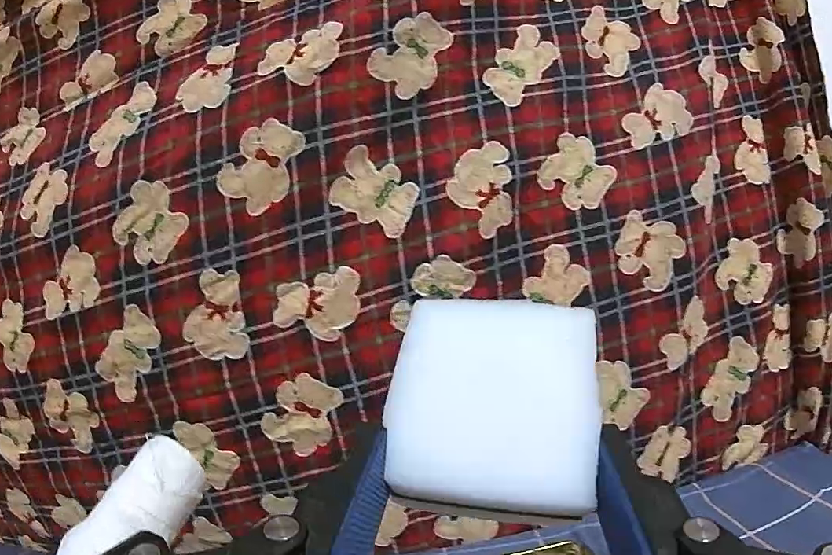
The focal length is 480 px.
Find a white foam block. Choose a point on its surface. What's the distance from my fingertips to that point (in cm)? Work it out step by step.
Where the fingertips would meet: pixel (491, 443), depth ≈ 12.9 cm
White foam block: pixel (492, 420), depth ≈ 11.3 cm
Forward = object depth - fingertip depth = 11.3 - 12.9 = -1.6 cm
Right of the fingertips ≈ 0.0 cm
Down from the fingertips ≈ -1.0 cm
Total distance = √(forward² + right² + down²) = √((-1.6)² + 0.0² + (-1.0)²) = 1.9 cm
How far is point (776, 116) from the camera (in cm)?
44.6
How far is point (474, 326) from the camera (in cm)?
13.1
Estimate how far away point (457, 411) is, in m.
0.12
